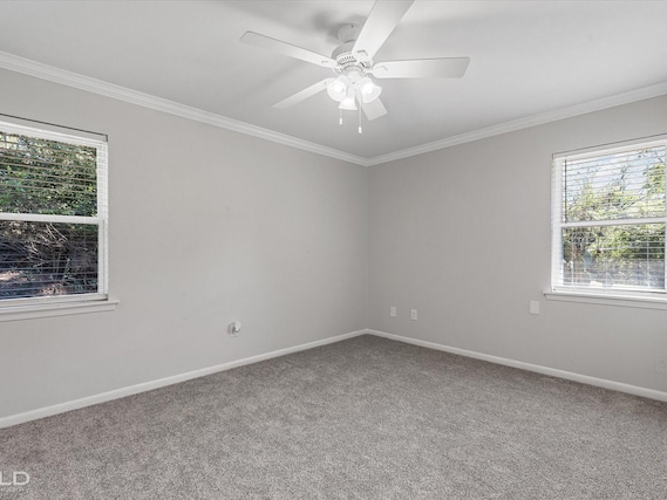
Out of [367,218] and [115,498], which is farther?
[367,218]

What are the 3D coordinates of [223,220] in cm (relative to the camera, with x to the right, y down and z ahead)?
(-109, -29, 346)

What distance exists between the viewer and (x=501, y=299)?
146 inches

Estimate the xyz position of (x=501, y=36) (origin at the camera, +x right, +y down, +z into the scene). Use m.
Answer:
(1.00, -1.28, 2.15)

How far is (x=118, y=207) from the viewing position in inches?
110

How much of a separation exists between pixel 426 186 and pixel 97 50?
338 cm

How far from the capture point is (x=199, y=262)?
3287mm

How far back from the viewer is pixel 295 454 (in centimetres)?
204

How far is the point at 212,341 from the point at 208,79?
2.29 metres

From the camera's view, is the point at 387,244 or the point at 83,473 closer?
the point at 83,473

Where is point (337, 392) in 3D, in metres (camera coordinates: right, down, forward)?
(0.03, 1.18, 2.93)

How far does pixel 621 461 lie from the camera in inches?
79.6

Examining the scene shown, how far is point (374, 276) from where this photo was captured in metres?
4.89

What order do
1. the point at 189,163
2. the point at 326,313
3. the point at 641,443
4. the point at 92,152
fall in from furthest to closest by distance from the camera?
1. the point at 326,313
2. the point at 189,163
3. the point at 92,152
4. the point at 641,443

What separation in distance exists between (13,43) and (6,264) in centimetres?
142

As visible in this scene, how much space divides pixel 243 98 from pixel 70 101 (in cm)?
126

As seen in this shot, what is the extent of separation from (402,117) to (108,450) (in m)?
3.41

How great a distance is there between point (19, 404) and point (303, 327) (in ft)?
8.37

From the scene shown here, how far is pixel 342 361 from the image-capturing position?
12.3 ft

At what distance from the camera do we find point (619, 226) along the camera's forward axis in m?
3.06

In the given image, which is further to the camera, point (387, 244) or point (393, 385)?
point (387, 244)

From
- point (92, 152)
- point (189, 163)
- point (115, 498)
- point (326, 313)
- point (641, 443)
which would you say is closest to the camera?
point (115, 498)

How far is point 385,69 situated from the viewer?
203 centimetres
